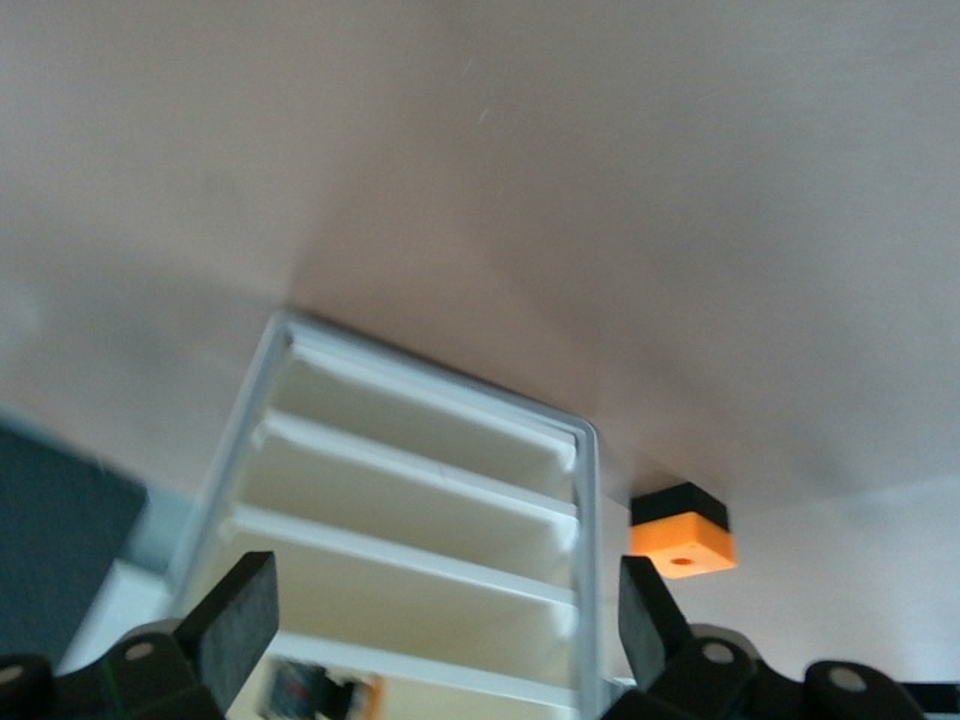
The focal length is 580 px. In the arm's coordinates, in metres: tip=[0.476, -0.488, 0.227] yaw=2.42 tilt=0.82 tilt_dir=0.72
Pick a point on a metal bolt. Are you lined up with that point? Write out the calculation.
Metal bolt: at (845, 678)
Going straight down, the gripper lands at: (520, 142)
Gap right in the picture: about 0.075 m
Gap up in the picture: about 0.060 m, ignoring height (the point only appears below the landing spot because of the viewpoint)
Picture right, in the arm's axes = (cos(yaw), sin(yaw)) = (cos(2.42), sin(2.42)) = (-0.751, 0.661)
Picture up, in the arm's axes = (-sin(yaw), cos(yaw)) = (-0.661, -0.751)
Move = gap right * picture right + gap up * picture up = 0.075 * (-0.751, 0.661) + 0.060 * (-0.661, -0.751) = (-0.096, 0.005) m
New position = tip + move = (0.476, -0.488) + (-0.096, 0.005) = (0.380, -0.483) m
Length of the move = sqrt((-0.096)^2 + 0.005^2) = 0.096 m
Lined up (within 0.02 m)? 0.096 >= 0.02, so no
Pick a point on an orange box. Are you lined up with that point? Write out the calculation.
Orange box: at (684, 543)
Going straight down, the gripper lands at: (520, 142)
Gap right in the picture: about 0.174 m
Gap up in the picture: about -0.370 m
Picture right, in the arm's axes = (cos(yaw), sin(yaw)) = (cos(2.42), sin(2.42)) = (-0.751, 0.661)
Picture up, in the arm's axes = (-sin(yaw), cos(yaw)) = (-0.661, -0.751)
Move = gap right * picture right + gap up * picture up = 0.174 * (-0.751, 0.661) + (-0.370) * (-0.661, -0.751) = (0.114, 0.393) m
New position = tip + move = (0.476, -0.488) + (0.114, 0.393) = (0.590, -0.095) m
Length of the move = sqrt(0.114^2 + 0.393^2) = 0.409 m
Lined up (within 0.02 m)? 0.409 >= 0.02, so no
